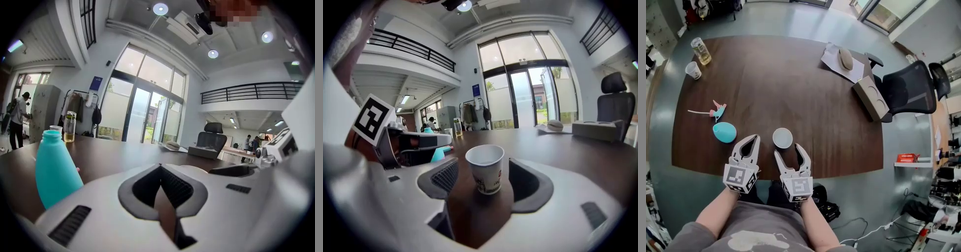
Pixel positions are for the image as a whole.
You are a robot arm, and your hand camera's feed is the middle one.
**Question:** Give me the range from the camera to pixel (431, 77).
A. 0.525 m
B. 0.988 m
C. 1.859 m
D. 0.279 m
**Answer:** C

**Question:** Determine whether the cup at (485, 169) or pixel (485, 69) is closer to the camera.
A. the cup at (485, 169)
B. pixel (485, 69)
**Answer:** A

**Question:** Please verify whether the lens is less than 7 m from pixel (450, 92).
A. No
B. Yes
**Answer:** B

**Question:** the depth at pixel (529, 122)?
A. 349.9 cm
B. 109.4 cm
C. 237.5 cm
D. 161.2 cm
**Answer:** C

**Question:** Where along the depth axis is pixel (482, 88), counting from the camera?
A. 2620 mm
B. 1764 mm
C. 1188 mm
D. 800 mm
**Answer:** A

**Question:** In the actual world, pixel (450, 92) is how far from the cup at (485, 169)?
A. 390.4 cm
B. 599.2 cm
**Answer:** A

